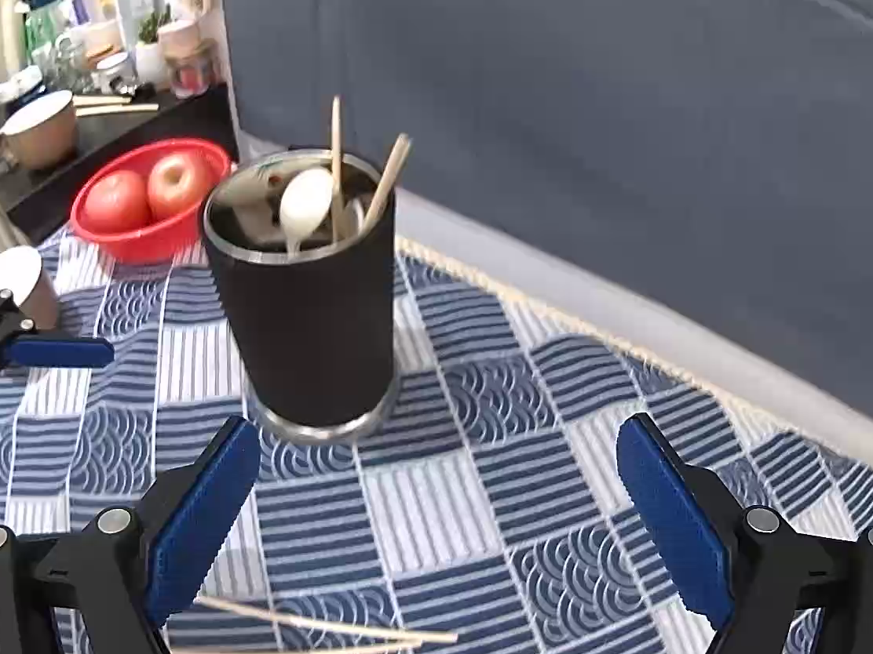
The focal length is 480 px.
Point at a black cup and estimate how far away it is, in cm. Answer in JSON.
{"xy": [308, 317], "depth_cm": 23.6}
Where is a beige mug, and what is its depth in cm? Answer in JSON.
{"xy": [38, 134], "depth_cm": 40.1}
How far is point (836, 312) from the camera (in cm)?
29.9
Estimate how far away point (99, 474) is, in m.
0.273
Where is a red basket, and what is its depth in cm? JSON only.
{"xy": [151, 244], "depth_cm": 39.5}
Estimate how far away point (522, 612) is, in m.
0.241
